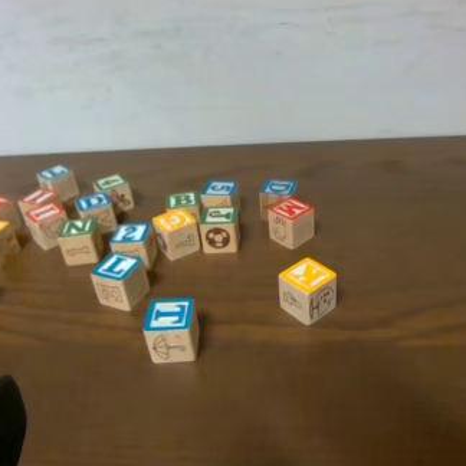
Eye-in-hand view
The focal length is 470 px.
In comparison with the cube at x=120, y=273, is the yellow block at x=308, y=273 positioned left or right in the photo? right
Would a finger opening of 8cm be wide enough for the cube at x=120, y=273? yes
